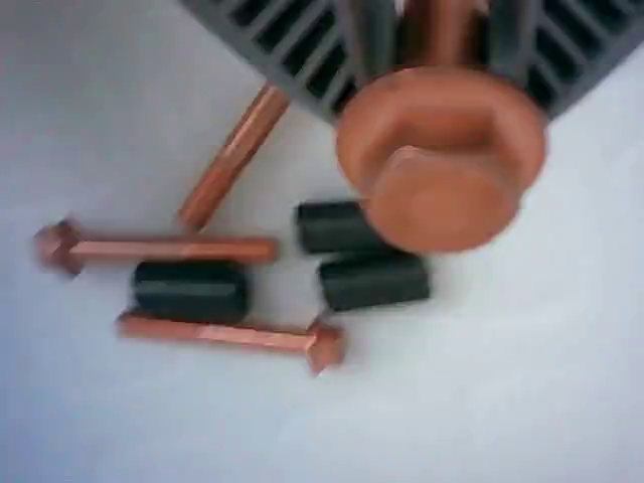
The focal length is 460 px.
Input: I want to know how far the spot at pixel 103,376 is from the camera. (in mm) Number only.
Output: 279
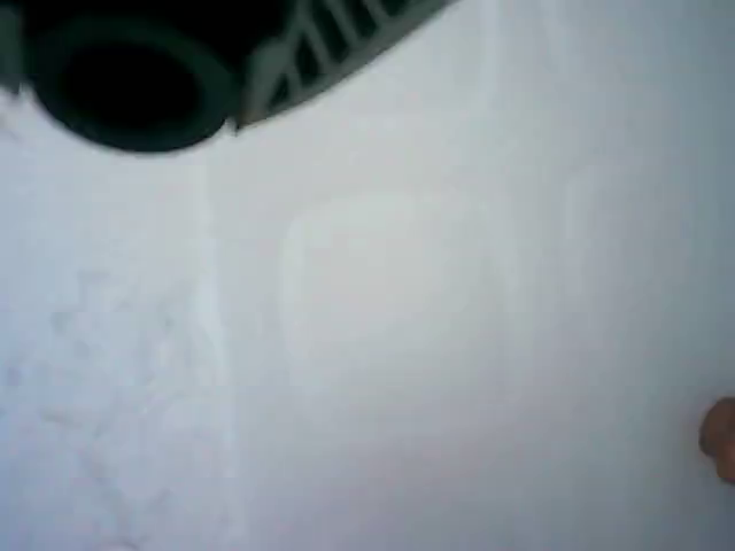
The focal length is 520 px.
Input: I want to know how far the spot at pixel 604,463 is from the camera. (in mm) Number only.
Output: 277
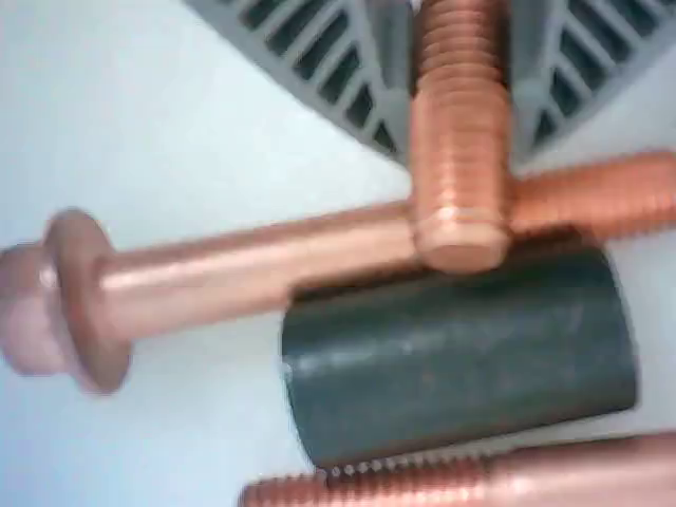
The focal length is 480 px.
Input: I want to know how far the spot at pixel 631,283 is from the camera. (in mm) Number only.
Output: 129
